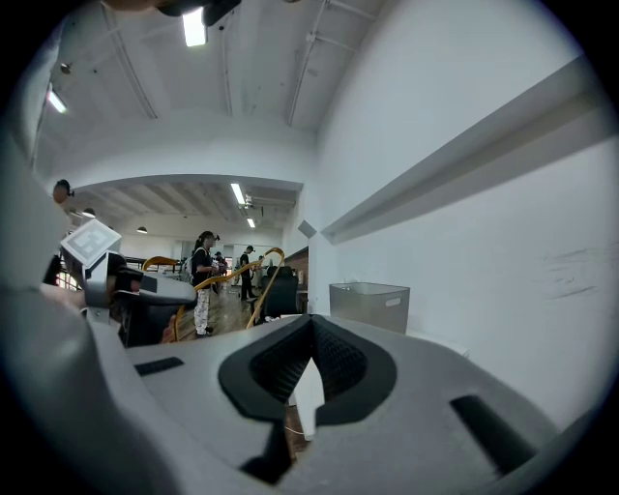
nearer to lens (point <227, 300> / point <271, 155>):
point <271, 155>
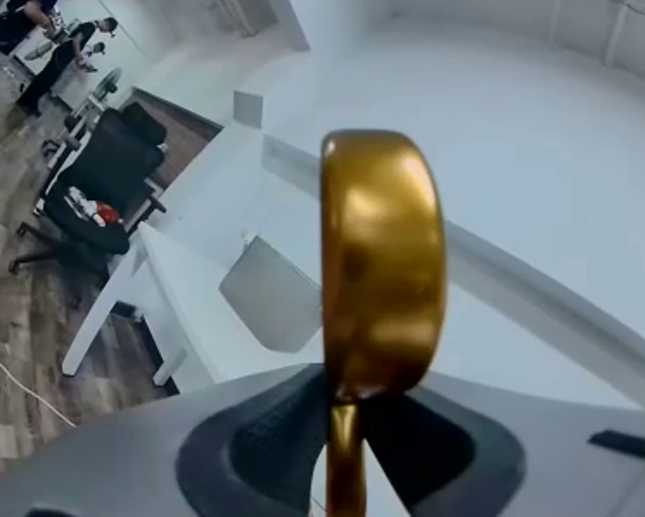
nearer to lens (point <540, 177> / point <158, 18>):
point <540, 177>
